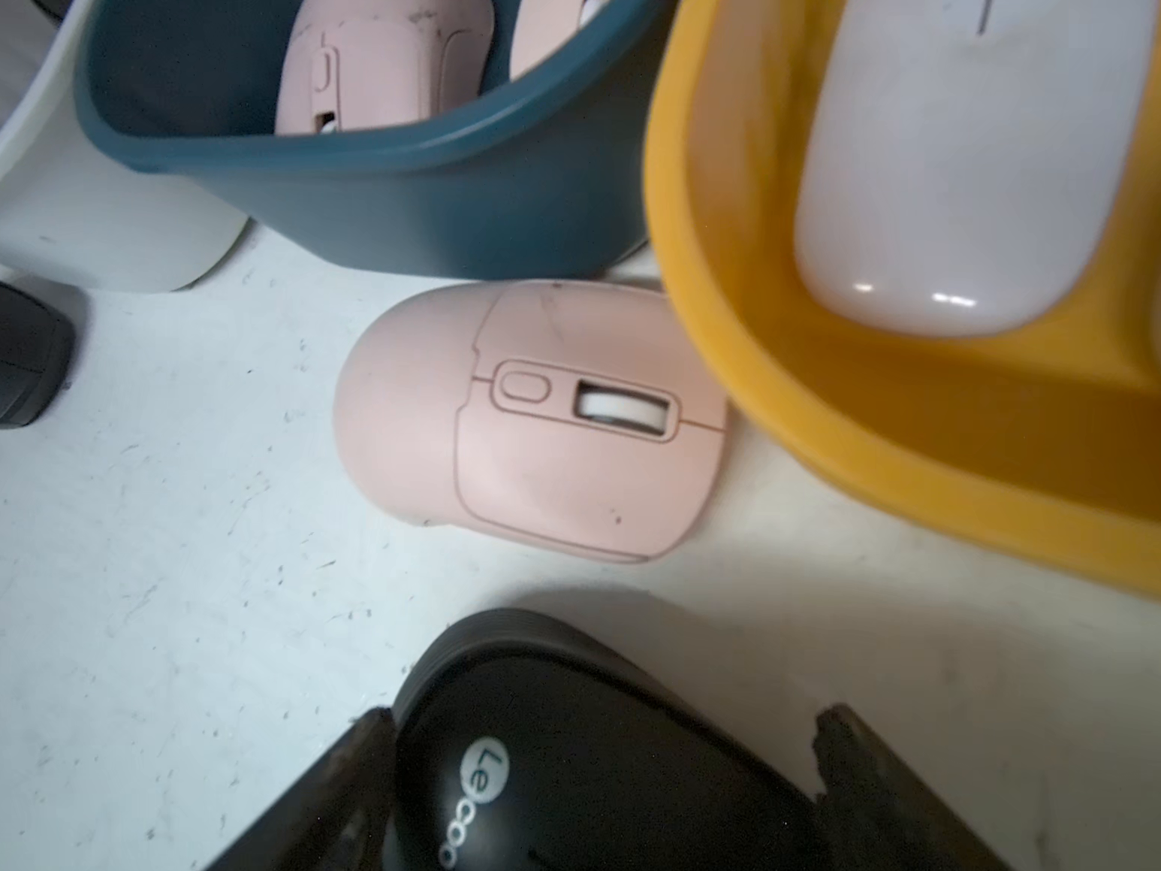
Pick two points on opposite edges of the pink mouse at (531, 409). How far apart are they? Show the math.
Real size ≈ 5.3 cm
Edges: (506, 537), (556, 282)
Size in pixels = sqrt((556 - 506)^2 + (537 - 282)^2) = 260 px
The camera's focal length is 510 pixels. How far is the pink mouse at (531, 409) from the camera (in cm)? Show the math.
Distance from the camera = focal length * real size / size in pixels = 510 * 5.3 / 260 = 10.4 cm
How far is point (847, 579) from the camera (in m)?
0.108
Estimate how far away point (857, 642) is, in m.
0.105
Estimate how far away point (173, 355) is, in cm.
19.4
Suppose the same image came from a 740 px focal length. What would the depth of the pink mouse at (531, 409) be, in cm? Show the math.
Distance from the camera = focal length * real size / size in pixels = 740 * 5.3 / 260 = 15.1 cm
